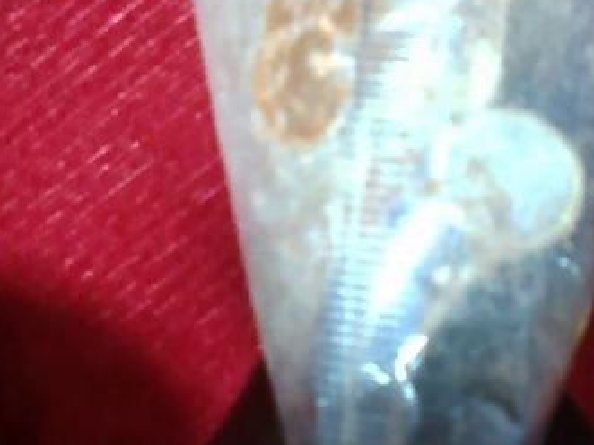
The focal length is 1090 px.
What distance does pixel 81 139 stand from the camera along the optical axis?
0.442 feet

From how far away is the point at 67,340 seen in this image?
0.481ft

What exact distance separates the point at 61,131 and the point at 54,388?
3.6cm

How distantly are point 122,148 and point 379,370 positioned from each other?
6.1 centimetres

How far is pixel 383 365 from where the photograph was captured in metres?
0.084

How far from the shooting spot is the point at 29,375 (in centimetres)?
14.9

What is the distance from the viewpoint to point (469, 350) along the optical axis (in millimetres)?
83

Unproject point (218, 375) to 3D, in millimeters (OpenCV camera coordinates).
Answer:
(-10, 20, 145)

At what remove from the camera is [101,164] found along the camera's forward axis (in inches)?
5.35

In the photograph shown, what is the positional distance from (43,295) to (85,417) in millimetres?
18

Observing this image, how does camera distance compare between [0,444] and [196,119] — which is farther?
[0,444]

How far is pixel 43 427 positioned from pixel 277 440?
2.94 inches

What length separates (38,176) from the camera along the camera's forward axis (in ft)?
0.452

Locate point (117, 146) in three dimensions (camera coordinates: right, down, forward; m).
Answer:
(-0.022, -0.009, 0.135)

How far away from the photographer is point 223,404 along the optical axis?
0.147 meters

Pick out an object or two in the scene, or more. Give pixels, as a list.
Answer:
- packet [420, 167]
